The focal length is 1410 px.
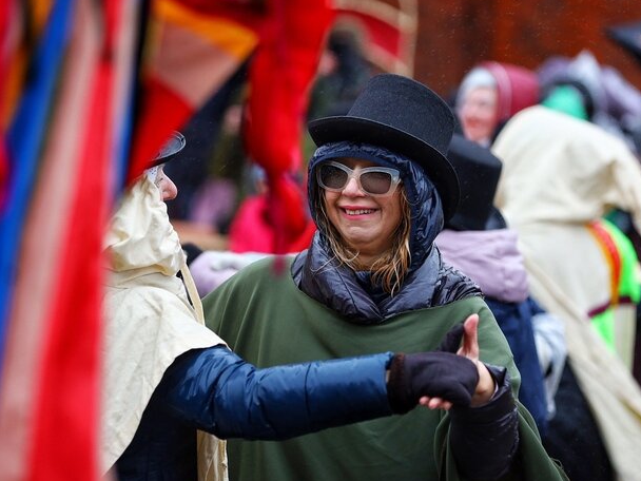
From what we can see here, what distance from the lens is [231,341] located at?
3.98 m

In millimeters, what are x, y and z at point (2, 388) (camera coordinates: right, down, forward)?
(-398, 185, 1771)

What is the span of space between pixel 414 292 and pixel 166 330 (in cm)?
94

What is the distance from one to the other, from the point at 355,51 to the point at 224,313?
801 centimetres

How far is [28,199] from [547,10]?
12.5 meters

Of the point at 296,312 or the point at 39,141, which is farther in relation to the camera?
the point at 296,312

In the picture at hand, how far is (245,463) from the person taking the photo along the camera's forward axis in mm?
3829

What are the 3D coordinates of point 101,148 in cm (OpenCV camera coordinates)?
(-29, -12, 185)

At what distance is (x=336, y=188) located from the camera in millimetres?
3831

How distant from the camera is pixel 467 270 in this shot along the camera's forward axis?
196 inches

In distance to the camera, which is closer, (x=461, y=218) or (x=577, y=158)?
(x=461, y=218)

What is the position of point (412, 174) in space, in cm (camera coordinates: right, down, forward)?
(25, -18, 378)

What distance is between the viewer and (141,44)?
2079mm

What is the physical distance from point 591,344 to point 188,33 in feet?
13.7

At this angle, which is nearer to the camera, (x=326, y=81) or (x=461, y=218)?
(x=461, y=218)

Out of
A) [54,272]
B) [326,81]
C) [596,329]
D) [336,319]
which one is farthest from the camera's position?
[326,81]

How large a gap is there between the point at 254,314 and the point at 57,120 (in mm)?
2114

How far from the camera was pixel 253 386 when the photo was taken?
9.38 ft

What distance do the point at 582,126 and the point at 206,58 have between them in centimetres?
484

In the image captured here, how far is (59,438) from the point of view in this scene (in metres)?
1.77

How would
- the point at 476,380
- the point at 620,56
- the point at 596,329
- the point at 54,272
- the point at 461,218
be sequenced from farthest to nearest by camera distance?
the point at 620,56 → the point at 596,329 → the point at 461,218 → the point at 476,380 → the point at 54,272

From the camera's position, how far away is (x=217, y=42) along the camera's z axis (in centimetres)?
214

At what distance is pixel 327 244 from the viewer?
387cm
